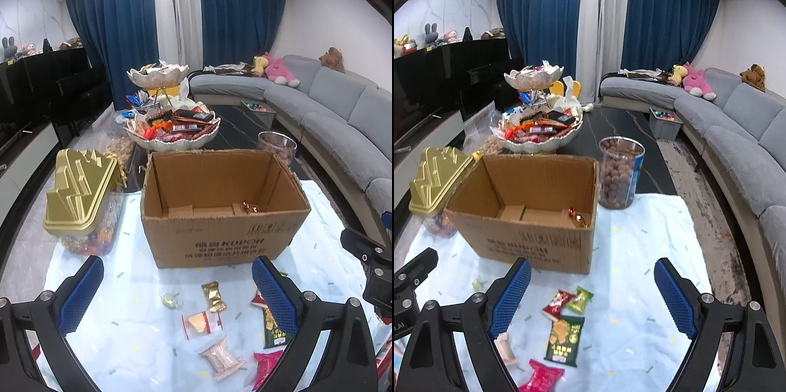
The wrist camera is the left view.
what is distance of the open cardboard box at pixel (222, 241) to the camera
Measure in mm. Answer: 253 mm
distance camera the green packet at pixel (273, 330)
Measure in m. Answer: 0.223 m
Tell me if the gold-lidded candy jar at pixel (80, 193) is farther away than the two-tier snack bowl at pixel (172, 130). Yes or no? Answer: no
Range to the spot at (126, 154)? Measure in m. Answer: 0.563 m
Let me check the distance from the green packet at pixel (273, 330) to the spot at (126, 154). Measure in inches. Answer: 23.8 in
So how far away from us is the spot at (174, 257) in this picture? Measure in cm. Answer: 28.3 cm
